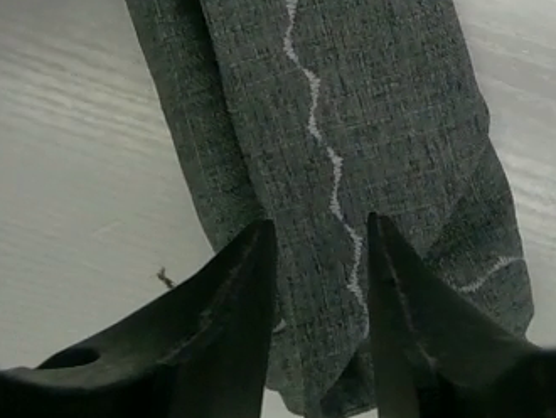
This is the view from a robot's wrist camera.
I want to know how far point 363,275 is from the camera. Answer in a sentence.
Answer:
I'd estimate 18.6 cm.
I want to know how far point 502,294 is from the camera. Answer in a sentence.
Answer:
I'd estimate 19.5 cm.
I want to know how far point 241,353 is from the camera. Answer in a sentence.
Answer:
I'd estimate 10.2 cm.
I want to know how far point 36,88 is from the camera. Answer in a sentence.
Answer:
I'd estimate 20.9 cm.
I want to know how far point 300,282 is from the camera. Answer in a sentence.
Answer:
I'd estimate 18.8 cm.
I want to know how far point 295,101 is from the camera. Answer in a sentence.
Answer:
I'd estimate 17.8 cm.
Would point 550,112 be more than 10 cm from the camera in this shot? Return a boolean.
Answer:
true
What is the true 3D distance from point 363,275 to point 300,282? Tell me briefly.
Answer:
About 1.7 cm apart.
